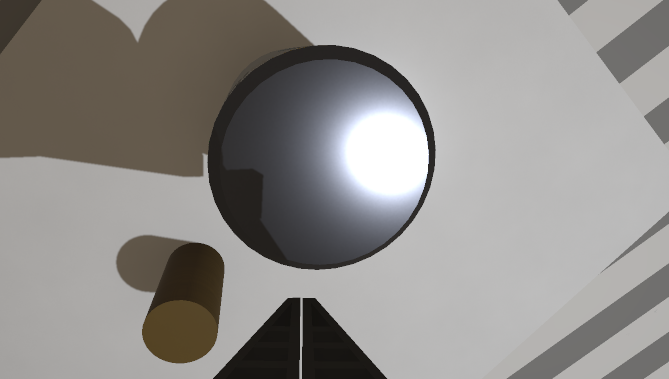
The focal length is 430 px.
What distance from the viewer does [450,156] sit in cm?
26.3

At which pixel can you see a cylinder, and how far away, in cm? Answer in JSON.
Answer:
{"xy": [186, 305], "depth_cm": 19.2}

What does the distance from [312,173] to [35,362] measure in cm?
23.9

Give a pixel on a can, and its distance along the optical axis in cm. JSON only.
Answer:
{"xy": [320, 156], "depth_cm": 13.3}

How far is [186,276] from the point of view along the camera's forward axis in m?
0.211

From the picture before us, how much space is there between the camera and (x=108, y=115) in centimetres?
21.9

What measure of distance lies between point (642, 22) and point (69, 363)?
1.302ft

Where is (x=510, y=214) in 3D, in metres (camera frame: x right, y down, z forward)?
(0.110, 0.016, 0.283)

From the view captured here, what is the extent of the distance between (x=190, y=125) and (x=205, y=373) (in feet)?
0.531

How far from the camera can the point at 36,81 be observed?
0.207m

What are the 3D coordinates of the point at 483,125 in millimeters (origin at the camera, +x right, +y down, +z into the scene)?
(87, -38, 261)

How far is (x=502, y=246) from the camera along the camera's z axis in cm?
28.9

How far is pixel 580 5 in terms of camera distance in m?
0.252

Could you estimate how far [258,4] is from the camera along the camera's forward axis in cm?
21.7

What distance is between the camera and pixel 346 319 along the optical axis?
284 mm

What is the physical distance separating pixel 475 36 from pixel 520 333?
0.204m
